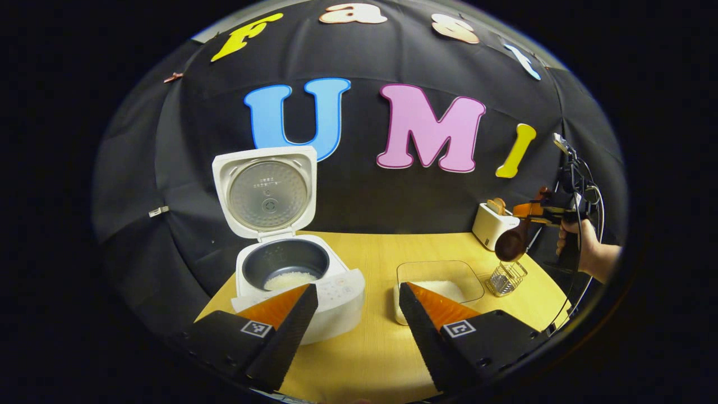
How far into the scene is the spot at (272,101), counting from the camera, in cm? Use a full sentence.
The camera sees the spot at (272,101) at a depth of 40.7 centimeters.
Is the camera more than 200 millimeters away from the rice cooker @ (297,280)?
yes
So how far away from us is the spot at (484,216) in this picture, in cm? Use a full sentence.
The distance from the camera to the spot at (484,216) is 61.6 centimeters.
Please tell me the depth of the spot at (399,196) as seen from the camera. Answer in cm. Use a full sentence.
The z-distance from the camera to the spot at (399,196) is 62.0 centimeters.
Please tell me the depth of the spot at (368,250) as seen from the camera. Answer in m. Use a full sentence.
From the viewpoint of this photo, the spot at (368,250) is 0.644 meters away.
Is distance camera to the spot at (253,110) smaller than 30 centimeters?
no
